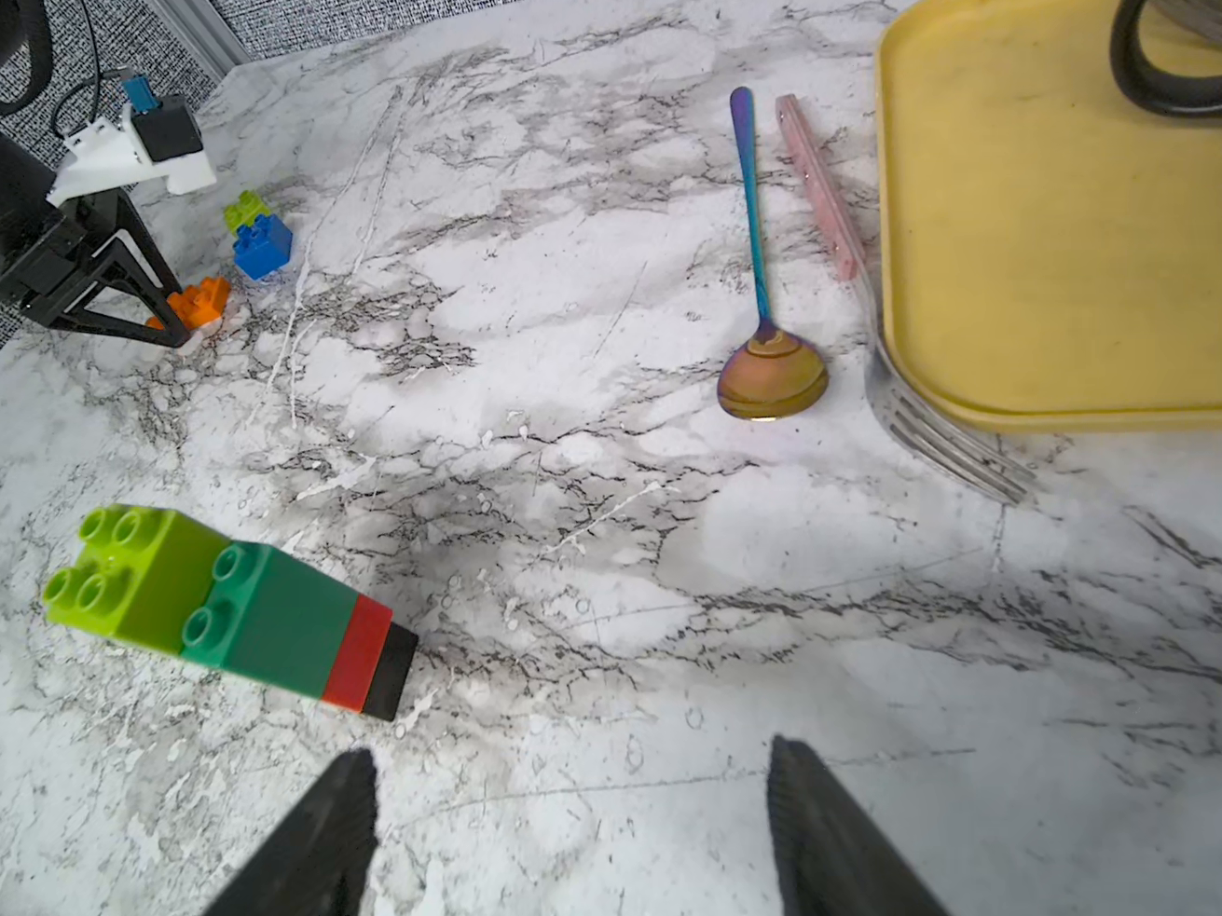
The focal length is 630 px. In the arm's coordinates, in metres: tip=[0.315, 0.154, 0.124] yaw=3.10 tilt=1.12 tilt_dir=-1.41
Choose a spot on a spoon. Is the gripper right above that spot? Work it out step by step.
Spoon: pixel (751, 231)
Spot straight below the gripper: (719, 850)
Gap right in the picture ≈ 0.047 m
Gap up in the picture ≈ 0.223 m
Picture right, in the arm's axes = (cos(yaw), sin(yaw)) = (cos(3.10), sin(3.10)) = (-0.999, 0.042)
Picture up, in the arm's axes = (-sin(yaw), cos(yaw)) = (-0.042, -0.999)
Move = gap right × picture right + gap up × picture up = 0.047 × (-0.999, 0.042) + 0.223 × (-0.042, -0.999) = (-0.056, -0.221) m
Goal = tip + move = (0.315, 0.154) + (-0.056, -0.221) = (0.259, -0.067) m
Length of the move = √((-0.056)² + (-0.221)²) = 0.228 m
Lined up (within 0.02 m)? 0.228 ≥ 0.02, so no
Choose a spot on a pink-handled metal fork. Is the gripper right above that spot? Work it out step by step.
Pink-handled metal fork: pixel (816, 184)
Spot straight below the gripper: (719, 850)
Gap right in the picture ≈ 0.077 m
Gap up in the picture ≈ 0.230 m
Picture right, in the arm's axes = (cos(yaw), sin(yaw)) = (cos(3.10), sin(3.10)) = (-0.999, 0.042)
Picture up, in the arm's axes = (-sin(yaw), cos(yaw)) = (-0.042, -0.999)
Move = gap right × picture right + gap up × picture up = 0.077 × (-0.999, 0.042) + 0.230 × (-0.042, -0.999) = (-0.087, -0.227) m
Goal = tip + move = (0.315, 0.154) + (-0.087, -0.227) = (0.228, -0.073) m
Length of the move = √((-0.087)² + (-0.227)²) = 0.243 m
Lined up (within 0.02 m)? 0.243 ≥ 0.02, so no
